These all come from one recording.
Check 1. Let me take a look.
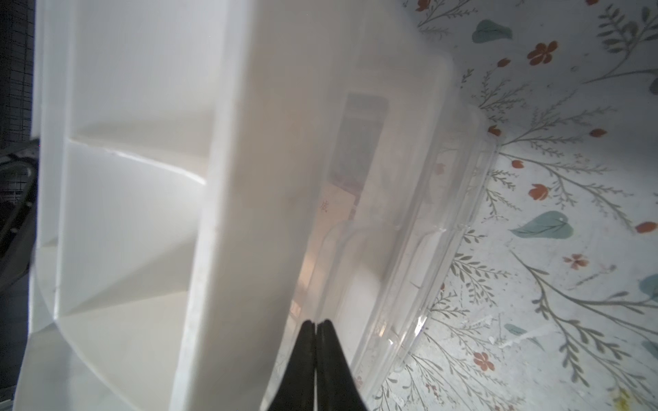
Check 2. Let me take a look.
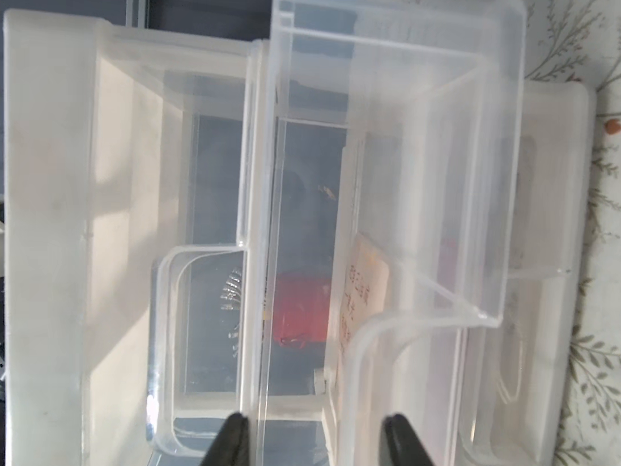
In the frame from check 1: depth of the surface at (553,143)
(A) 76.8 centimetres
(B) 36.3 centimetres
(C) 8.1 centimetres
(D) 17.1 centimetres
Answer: (D)
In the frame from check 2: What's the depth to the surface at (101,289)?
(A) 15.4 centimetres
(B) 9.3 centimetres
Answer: (A)
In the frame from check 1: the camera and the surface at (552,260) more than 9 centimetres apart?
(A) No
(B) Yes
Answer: (B)
